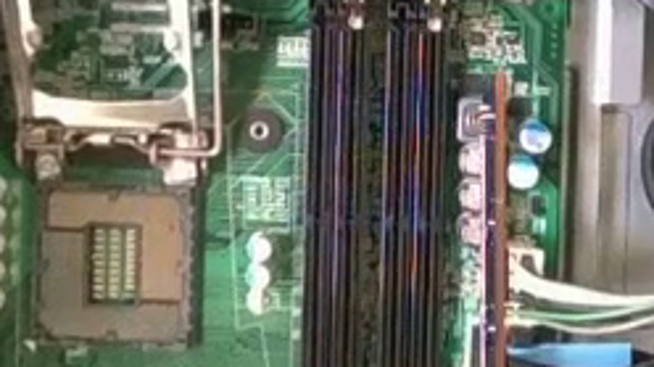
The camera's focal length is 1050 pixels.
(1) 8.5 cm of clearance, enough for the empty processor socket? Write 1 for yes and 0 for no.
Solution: 1
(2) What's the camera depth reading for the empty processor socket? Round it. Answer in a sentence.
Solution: The photo places the empty processor socket at a depth of 28 cm.
